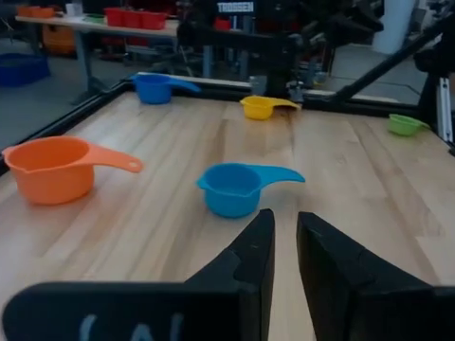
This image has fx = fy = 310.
Projected onto the approach axis, the distance from the fingertips to the orange cup located at (64, 179) comes to 22.0 centimeters.
The forward distance from the fingertips along the gripper's pointing direction to the handle located at (102, 156) is 25.0 centimeters.
Relative to the jaws, the side-to-side position of the light blue cup located at (233, 183) is 4.7 centimeters left.
Depth-wise, along the approach, the light blue cup located at (233, 183) lies in front of the fingers by 26.7 centimeters.
